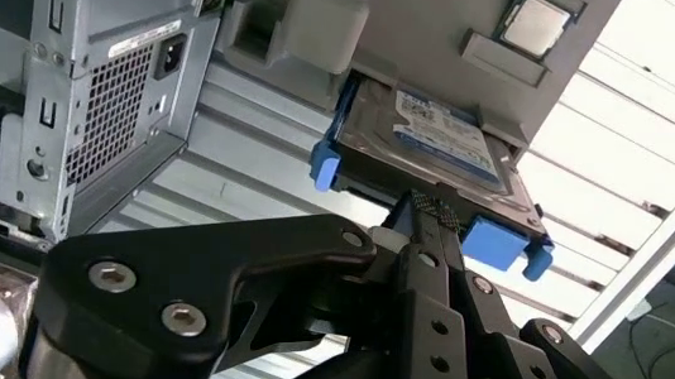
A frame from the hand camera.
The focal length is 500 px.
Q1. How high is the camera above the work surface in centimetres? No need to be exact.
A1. Approximately 36cm.

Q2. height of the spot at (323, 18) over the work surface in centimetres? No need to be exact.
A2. Approximately 15cm.

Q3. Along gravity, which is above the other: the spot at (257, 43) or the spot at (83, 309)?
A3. The spot at (83, 309).

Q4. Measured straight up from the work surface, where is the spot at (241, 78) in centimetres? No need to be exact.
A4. Approximately 0cm.

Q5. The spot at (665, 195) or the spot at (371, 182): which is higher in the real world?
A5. The spot at (371, 182).

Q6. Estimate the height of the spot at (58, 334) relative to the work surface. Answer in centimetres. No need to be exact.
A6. Approximately 31cm.

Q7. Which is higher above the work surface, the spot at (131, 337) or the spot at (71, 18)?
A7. The spot at (131, 337).

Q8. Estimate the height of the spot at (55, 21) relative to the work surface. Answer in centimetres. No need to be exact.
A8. Approximately 17cm.

